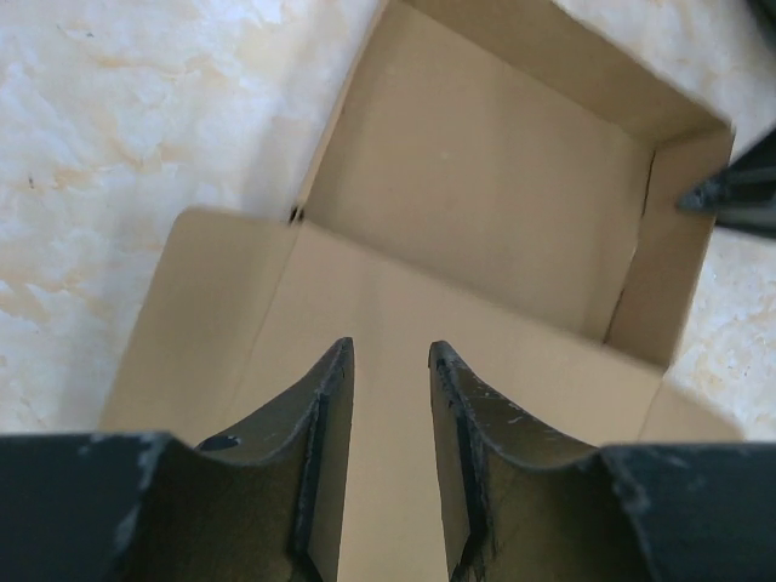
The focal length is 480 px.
### How much space is there between your fingertips and the box located at (505, 163)? Round it. Write numbers in words.
Ten inches

